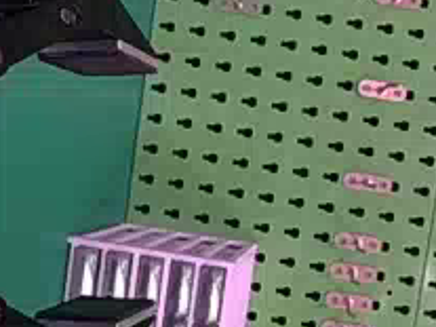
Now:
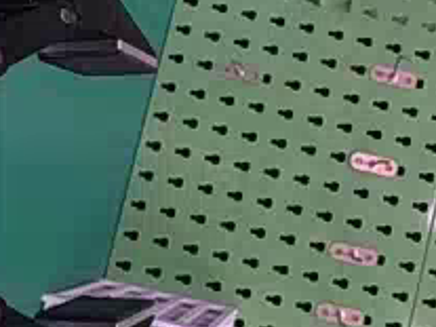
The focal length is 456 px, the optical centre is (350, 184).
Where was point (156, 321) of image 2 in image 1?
[179, 255]
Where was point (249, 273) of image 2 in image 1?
[265, 208]
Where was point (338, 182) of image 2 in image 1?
[346, 111]
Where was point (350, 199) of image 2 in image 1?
[360, 127]
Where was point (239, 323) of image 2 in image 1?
[260, 257]
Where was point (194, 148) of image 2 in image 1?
[200, 88]
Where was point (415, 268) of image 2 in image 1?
[430, 193]
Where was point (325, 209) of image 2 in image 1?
[336, 140]
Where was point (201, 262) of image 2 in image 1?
[217, 201]
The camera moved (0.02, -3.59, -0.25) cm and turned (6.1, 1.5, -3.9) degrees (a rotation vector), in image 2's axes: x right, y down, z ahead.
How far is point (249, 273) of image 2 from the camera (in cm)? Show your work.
In image 1: (265, 208)
Lens distortion: small
Without the rotation = (265, 208) rotated by (-6.1, -1.5, 3.9) degrees = (248, 251)
Shift in y = 251 - 273 = -22 px
Pixels from centre = 251 - 184 = 67 px
Depth = (focal length * move down - pixels from centre * move ahead) / shift = (456 * (-3.59) - 67 * (-0.25)) / (-22) = (-1637.04 - (-16.75)) / (-22) = -1620.29 / (-22) = 73.6 cm
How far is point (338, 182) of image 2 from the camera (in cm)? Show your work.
In image 1: (346, 111)
Lens distortion: small
Without the rotation = (346, 111) rotated by (-6.1, -1.5, 3.9) degrees = (337, 160)
Shift in y = 160 - 182 = -22 px
Pixels from centre = 160 - 184 = -24 px
Depth = (focal length * move down - pixels from centre * move ahead) / shift = (456 * (-3.59) - (-24) * (-0.25)) / (-22) = (-1637.04 - 6) / (-22) = -1643.04 / (-22) = 74.7 cm
